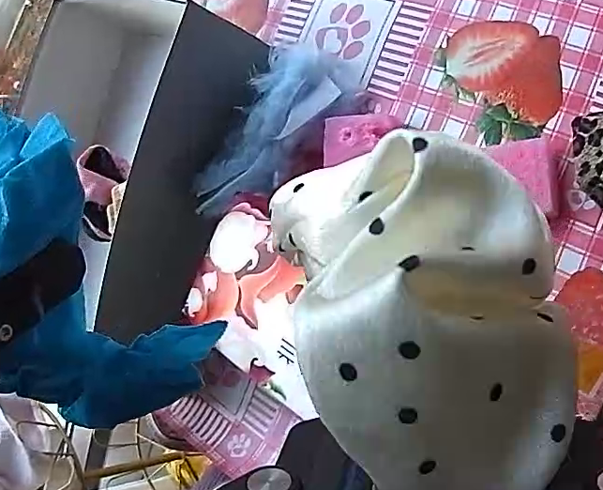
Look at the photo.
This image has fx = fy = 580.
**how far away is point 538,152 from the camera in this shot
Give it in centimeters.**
Somewhere near 28.6 cm.

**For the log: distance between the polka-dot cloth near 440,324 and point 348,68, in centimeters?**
I'd say 33.7 cm.

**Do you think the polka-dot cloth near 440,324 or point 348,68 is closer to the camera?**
The polka-dot cloth near 440,324 sits closer.

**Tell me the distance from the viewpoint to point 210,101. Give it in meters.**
0.386 m.

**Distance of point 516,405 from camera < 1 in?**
No

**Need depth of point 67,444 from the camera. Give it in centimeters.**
73.6 cm from the camera.

